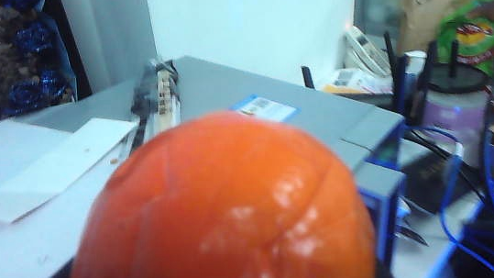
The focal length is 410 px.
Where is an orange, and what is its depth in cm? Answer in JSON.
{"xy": [226, 217], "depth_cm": 7.5}
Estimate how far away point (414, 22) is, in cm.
102.4
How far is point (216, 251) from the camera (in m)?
0.07
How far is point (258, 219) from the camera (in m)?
0.08
